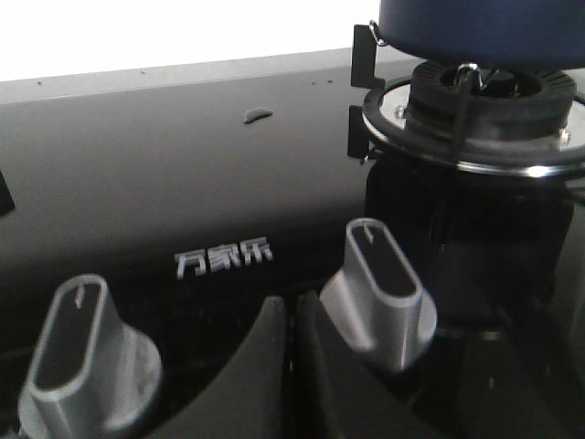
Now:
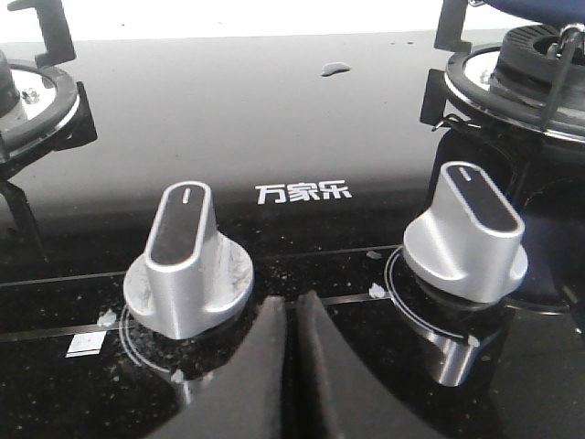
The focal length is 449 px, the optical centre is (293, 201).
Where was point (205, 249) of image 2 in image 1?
[100, 358]
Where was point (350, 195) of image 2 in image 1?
[271, 253]
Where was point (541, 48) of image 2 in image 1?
[447, 81]
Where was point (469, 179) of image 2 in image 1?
[372, 241]
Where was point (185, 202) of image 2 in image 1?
[77, 307]
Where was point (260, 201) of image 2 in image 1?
[178, 273]
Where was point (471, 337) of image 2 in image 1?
hidden
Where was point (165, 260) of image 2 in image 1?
[53, 383]
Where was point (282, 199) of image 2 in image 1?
[202, 268]
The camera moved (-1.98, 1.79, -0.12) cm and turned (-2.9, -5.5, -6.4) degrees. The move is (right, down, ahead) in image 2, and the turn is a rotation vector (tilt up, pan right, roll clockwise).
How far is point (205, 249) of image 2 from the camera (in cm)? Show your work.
Match in image 1: (100, 358)
Lens distortion: small
Corrected for the turn = (100, 358) rotated by (2.9, 5.5, 6.4) degrees = (138, 309)
Disparity in x = 138 - 205 = -67 px
Pixels from centre = 138 - 293 = -155 px
Depth = (focal length · move right - pixels from centre · move ahead) / disparity = (449 · (-1.98) - (-155) · (-0.12)) / (-67) = (-889.02 - 18.6) / (-67) = -907.62 / (-67) = 13.5 cm
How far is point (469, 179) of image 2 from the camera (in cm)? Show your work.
Match in image 1: (372, 241)
Lens distortion: small
Corrected for the turn = (372, 241) rotated by (2.9, 5.5, 6.4) degrees = (413, 230)
Disparity in x = 413 - 469 = -56 px
Pixels from centre = 413 - 293 = 120 px
Depth = (focal length · move right - pixels from centre · move ahead) / disparity = (449 · (-1.98) - 120 · (-0.12)) / (-56) = (-889.02 - (-14.4)) / (-56) = -874.62 / (-56) = 15.6 cm
